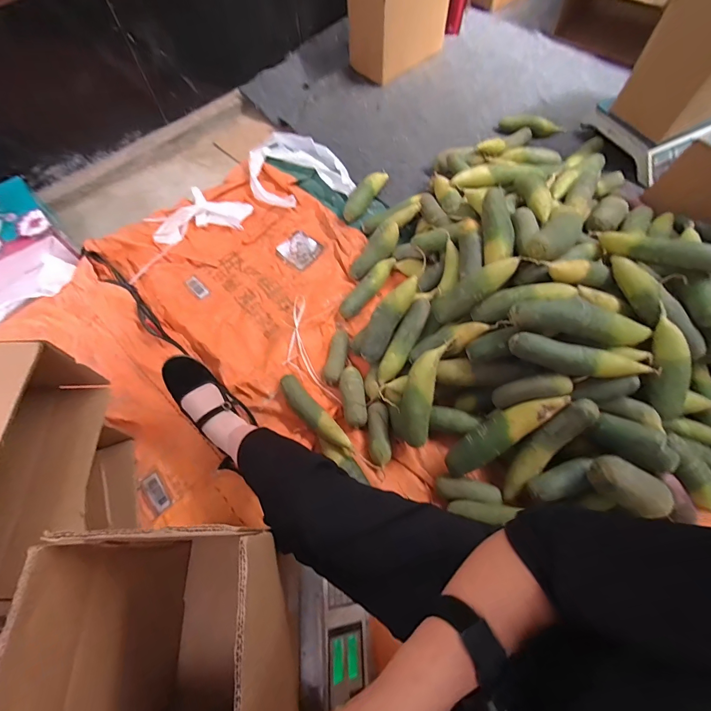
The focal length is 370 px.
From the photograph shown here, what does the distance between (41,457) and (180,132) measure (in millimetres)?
1201

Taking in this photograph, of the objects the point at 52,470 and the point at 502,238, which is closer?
the point at 52,470

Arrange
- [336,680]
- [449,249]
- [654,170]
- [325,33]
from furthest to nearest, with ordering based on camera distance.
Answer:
[325,33], [654,170], [449,249], [336,680]

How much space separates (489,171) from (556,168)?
1.082ft

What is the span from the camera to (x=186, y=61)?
173.4 centimetres

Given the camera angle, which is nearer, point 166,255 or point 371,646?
point 371,646

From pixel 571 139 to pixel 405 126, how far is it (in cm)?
59.8

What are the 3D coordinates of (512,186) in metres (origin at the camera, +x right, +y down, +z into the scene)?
(0.446, -0.479, 1.045)

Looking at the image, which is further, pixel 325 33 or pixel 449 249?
pixel 325 33

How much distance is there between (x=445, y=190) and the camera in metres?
1.02

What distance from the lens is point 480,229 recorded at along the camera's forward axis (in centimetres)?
85.6

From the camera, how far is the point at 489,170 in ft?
3.31

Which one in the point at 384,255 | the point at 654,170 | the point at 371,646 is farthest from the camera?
the point at 654,170

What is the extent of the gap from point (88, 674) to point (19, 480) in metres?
0.39

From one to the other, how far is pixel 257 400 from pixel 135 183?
95.0 centimetres

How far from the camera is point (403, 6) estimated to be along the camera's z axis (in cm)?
142.7

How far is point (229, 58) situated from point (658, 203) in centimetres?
196.8

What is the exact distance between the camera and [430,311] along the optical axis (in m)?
0.85

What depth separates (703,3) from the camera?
2.914 ft

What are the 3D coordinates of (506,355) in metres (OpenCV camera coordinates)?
(0.299, 0.000, 0.729)

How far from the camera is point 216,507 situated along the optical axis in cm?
75.5

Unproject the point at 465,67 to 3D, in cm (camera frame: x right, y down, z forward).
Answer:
(45.3, -119.2, 152.1)

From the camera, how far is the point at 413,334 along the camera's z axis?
82.9 cm
